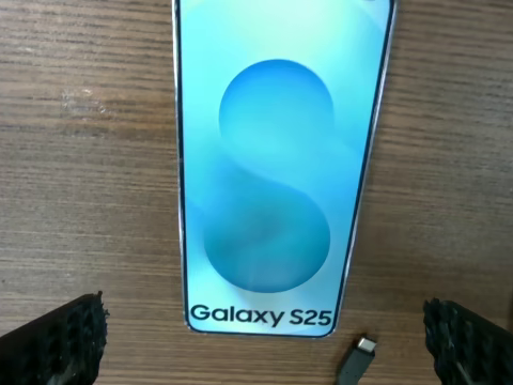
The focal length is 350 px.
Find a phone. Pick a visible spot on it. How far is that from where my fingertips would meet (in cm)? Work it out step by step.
Where the fingertips would meet: pixel (269, 316), depth ≈ 9.5 cm
Phone: pixel (280, 59), depth ≈ 11.4 cm
Ahead = object depth - fingertip depth = 11.4 - 9.5 = 1.9 cm
Right of the fingertips ≈ 0.3 cm
Down from the fingertips ≈ -7.8 cm
Distance = √(ahead² + right² + down²) = √(1.9² + 0.3² + (-7.8)²) = 8.0 cm
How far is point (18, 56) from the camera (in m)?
0.118
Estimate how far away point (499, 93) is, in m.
0.131
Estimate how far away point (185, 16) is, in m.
0.109
